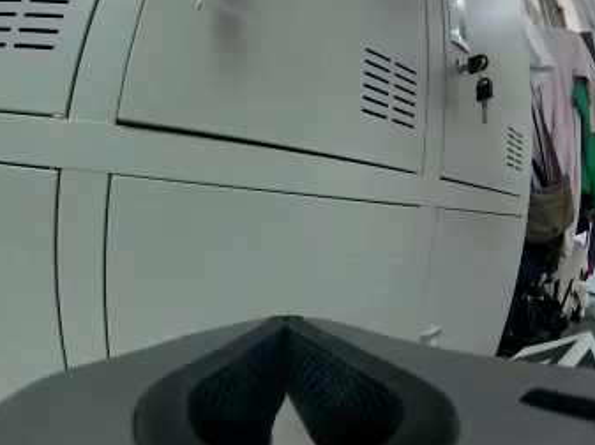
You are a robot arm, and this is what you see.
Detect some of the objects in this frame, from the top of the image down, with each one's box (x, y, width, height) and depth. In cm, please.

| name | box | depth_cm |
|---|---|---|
| gray metal locker | [106, 177, 327, 180] | 16.2 |
| gray metal locker | [420, 208, 104, 147] | 29.6 |

